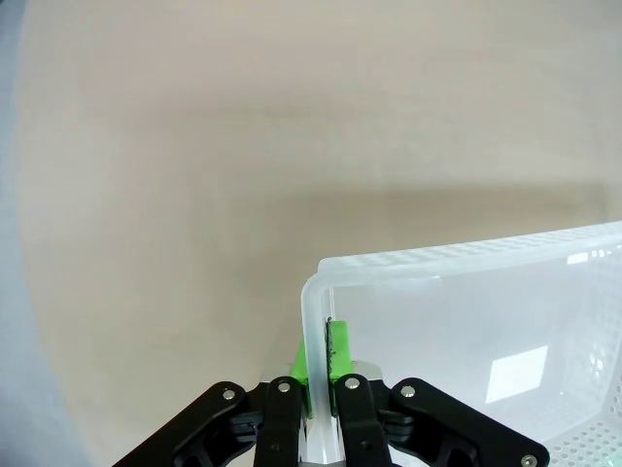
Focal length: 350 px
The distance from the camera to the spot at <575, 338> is 0.207 meters.
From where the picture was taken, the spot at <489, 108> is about 0.209 meters away.
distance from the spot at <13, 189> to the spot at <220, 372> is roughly 0.246 meters
